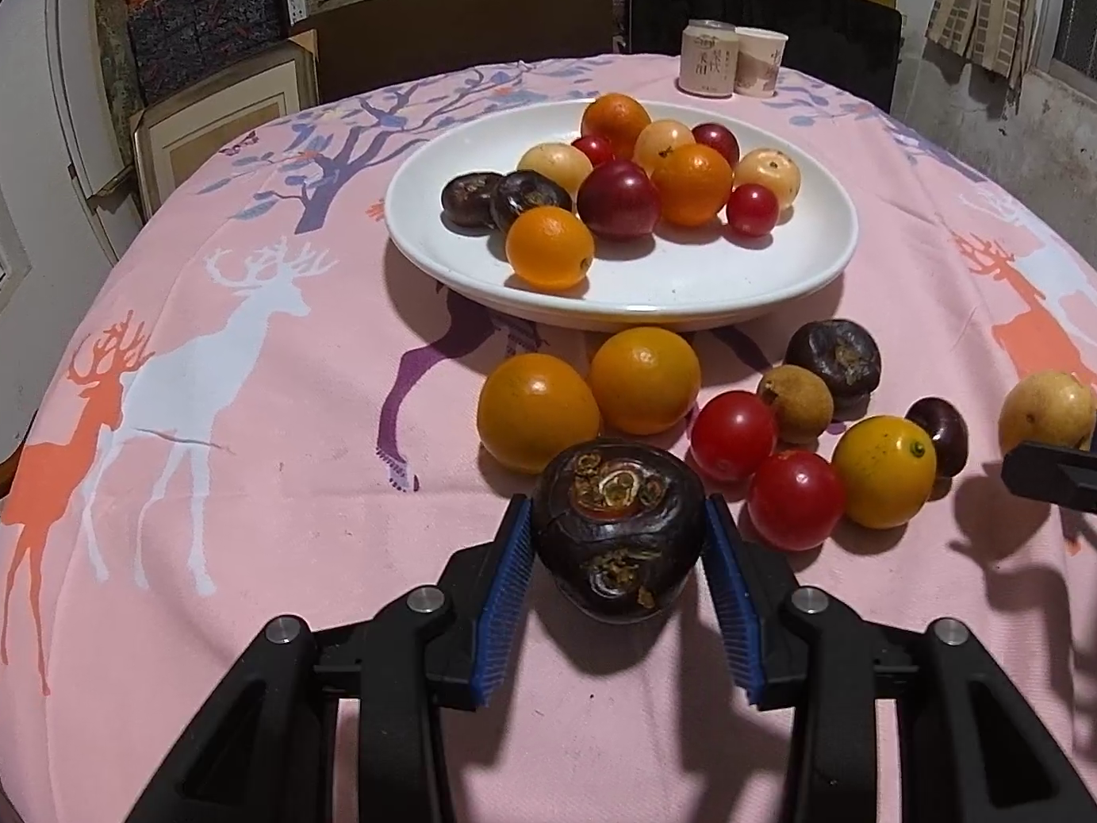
Prompt: To group a napkin with the paper cup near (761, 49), which side of the photo, right or left, should it be placed on? Return JSON.
Response: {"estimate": "right"}

Prompt: Towing the yellow fruit near (646, 375) and the paper cup away from the lens together, is the paper cup the trailing one? Return JSON.
Response: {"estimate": "no"}

Prompt: Suppose someone pokes the paper cup so it slides right in the picture; does it go away from the centre or toward the centre of the frame? Return JSON.
Response: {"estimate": "away from the centre"}

Prompt: Measuring distance in pixels from the image's bottom edge, which of the big dark fruit near (615, 515) or the paper cup is closer? Return JSON.
Response: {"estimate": "the big dark fruit"}

